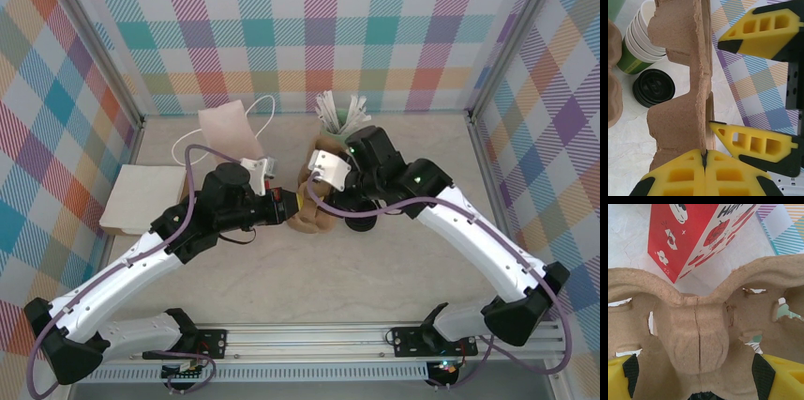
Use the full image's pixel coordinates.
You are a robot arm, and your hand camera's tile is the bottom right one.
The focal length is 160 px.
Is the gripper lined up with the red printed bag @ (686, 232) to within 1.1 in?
No.

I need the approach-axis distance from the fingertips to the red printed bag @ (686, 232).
~7.7 in.

